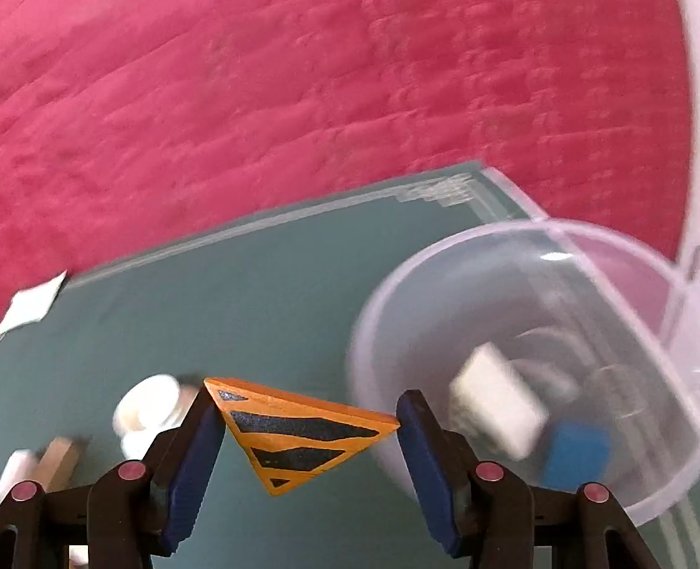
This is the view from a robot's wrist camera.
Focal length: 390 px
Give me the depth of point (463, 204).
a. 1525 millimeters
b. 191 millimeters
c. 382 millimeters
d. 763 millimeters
c.
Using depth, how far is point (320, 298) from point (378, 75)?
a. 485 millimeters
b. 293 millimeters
b.
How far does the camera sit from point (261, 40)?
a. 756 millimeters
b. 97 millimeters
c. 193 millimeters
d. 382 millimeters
d.
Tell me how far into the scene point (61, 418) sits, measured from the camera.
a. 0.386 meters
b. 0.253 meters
b.
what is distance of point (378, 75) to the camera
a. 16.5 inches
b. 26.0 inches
a.
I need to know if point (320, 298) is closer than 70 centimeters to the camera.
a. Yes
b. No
a.
